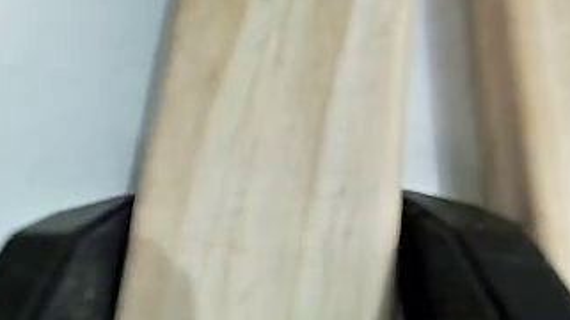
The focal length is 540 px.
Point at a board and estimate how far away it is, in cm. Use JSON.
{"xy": [256, 296], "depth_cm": 8.2}
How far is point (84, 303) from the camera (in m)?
0.073
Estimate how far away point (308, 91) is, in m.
0.092
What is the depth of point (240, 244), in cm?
8.5
